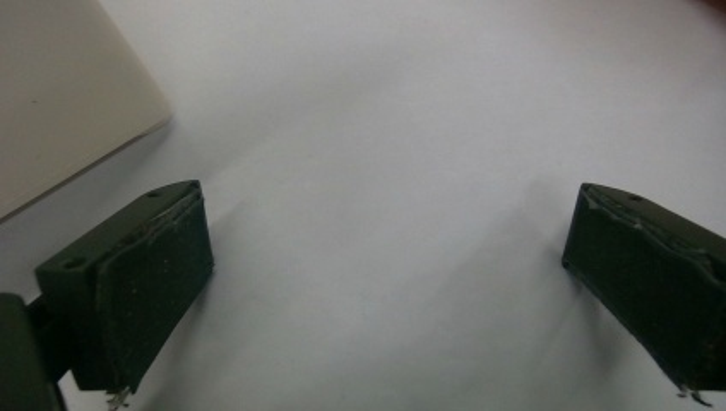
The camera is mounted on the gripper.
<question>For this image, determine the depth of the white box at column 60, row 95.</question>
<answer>From the lens, the white box at column 60, row 95 is about 11 cm away.</answer>
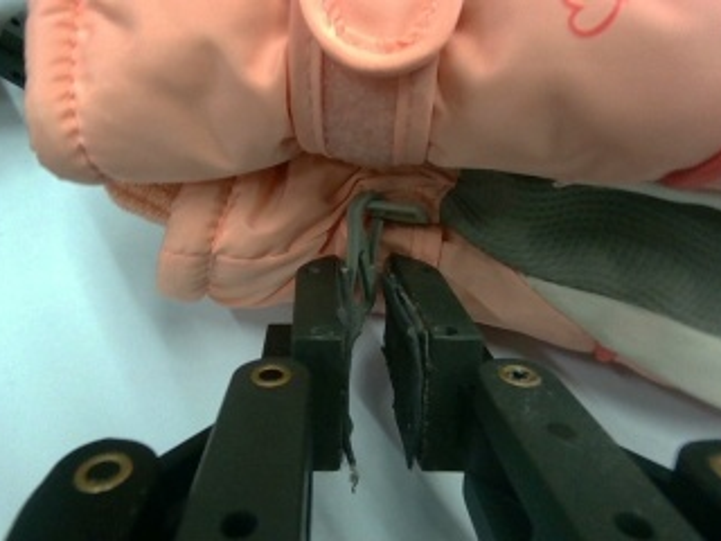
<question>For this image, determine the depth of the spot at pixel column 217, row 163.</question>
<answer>From the lens, the spot at pixel column 217, row 163 is about 8 cm away.</answer>
